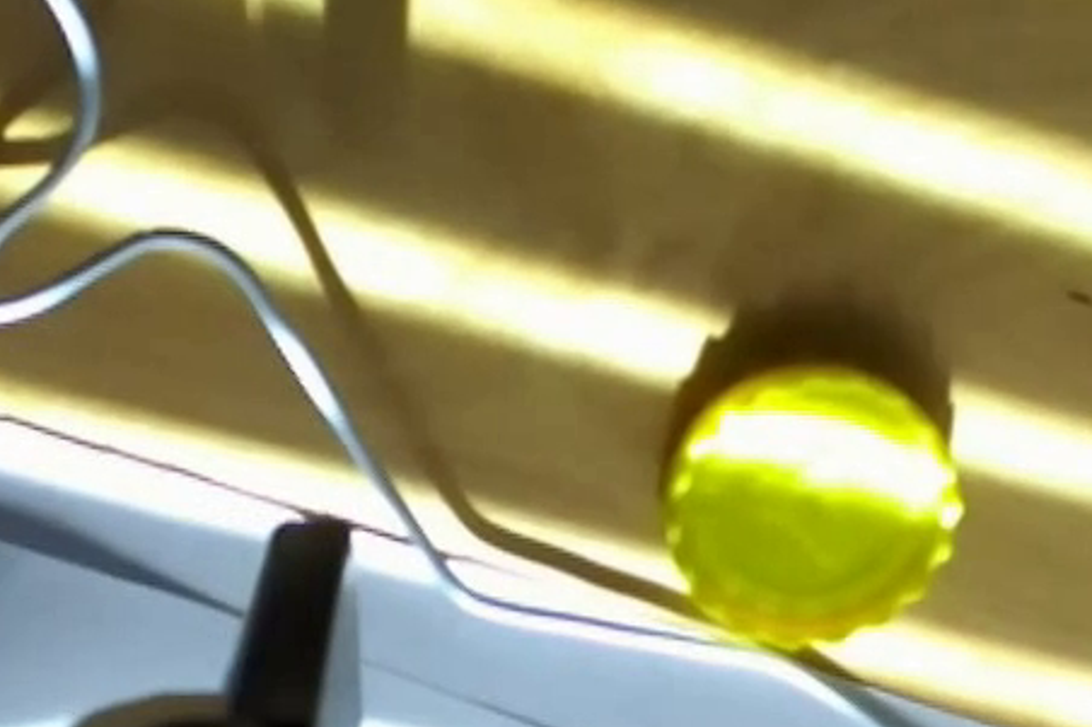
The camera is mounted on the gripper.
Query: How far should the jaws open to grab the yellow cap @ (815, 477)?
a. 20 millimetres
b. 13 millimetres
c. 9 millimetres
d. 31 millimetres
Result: d.
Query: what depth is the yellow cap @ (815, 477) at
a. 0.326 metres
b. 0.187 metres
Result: b.
